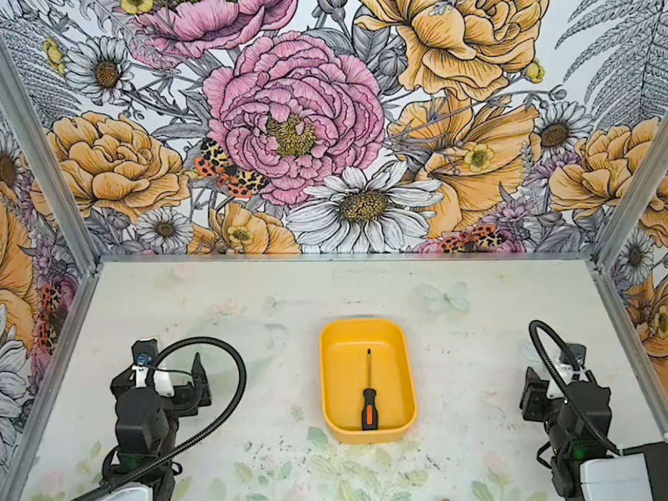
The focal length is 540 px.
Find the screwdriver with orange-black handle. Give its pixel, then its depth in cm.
(370, 421), 94.4 cm
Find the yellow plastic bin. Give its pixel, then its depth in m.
(344, 360), 1.054 m
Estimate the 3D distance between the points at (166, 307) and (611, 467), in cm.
87.3
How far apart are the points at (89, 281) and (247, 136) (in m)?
0.525
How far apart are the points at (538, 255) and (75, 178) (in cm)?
105.1
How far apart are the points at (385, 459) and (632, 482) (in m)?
0.414
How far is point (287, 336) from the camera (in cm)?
110.6
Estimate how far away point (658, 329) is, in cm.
109.2
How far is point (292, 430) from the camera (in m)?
0.965
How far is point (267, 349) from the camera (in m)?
1.084
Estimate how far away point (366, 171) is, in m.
1.105
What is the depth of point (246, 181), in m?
1.122
